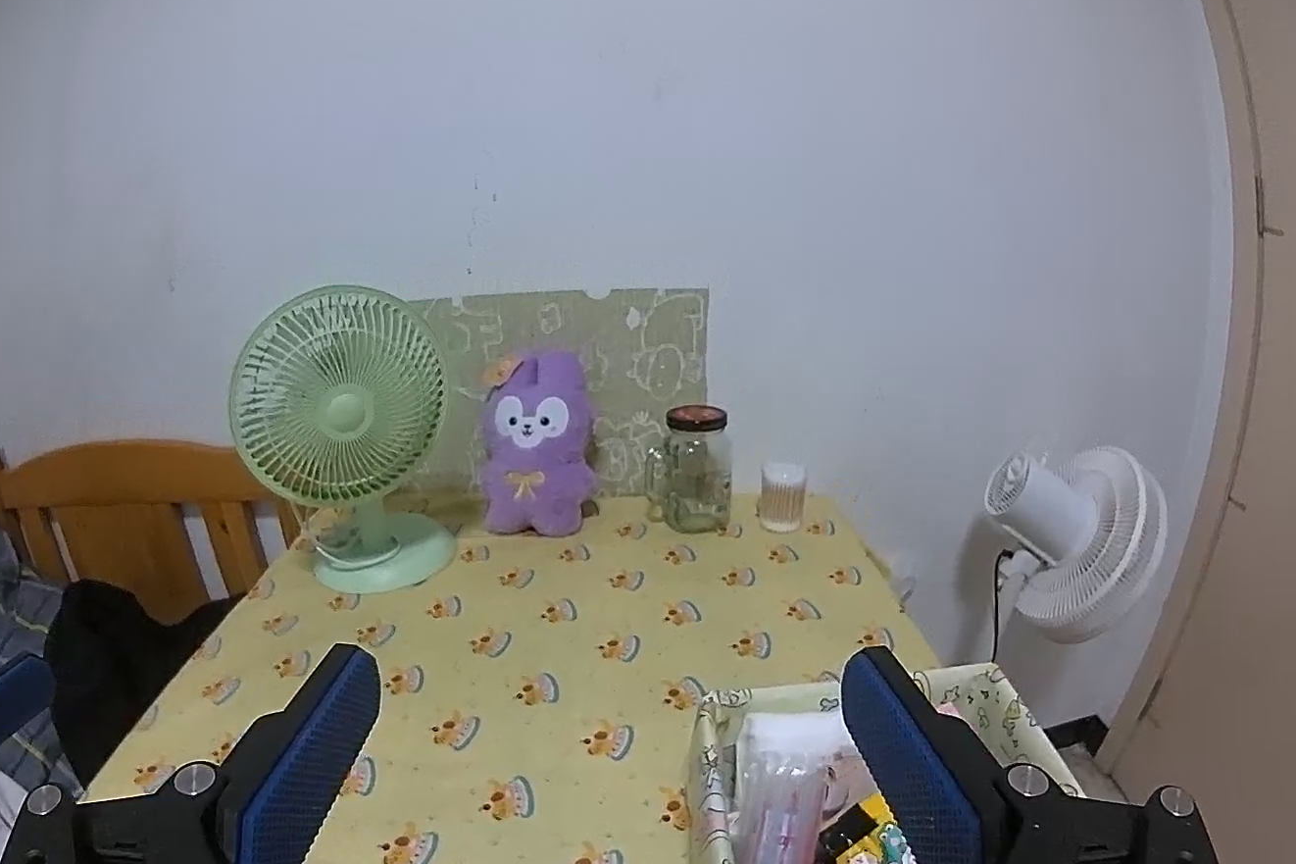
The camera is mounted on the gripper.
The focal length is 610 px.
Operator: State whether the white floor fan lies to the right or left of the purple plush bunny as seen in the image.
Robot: right
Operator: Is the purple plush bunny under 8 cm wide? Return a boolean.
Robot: false
